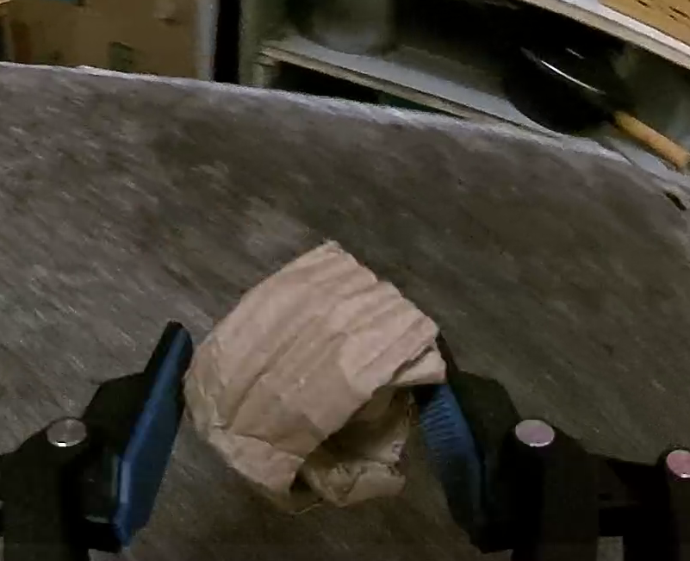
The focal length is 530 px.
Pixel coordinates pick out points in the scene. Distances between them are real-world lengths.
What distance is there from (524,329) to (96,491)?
21.8 cm

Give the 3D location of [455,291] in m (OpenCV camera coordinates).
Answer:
(0.054, 0.006, 0.257)

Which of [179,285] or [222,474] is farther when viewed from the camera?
[179,285]

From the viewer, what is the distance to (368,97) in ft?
2.50

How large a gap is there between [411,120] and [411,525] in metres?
0.26

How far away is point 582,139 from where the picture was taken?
2.254 feet

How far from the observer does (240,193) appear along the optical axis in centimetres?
27.4

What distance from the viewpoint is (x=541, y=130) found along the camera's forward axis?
0.69m

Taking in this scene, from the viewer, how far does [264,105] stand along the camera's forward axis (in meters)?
0.32

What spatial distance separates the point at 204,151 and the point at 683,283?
0.991ft

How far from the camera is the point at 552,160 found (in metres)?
0.34

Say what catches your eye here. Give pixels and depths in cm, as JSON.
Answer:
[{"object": "crumpled brown paper", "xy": [316, 393], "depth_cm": 9.9}]

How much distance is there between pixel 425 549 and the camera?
17.4cm

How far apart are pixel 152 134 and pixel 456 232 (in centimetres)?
18.1

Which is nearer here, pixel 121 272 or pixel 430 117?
pixel 121 272

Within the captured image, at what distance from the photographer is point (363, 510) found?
0.595 feet

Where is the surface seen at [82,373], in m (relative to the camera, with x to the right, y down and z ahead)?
(-0.104, 0.041, 0.193)

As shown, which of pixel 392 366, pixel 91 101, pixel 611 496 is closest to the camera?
pixel 611 496
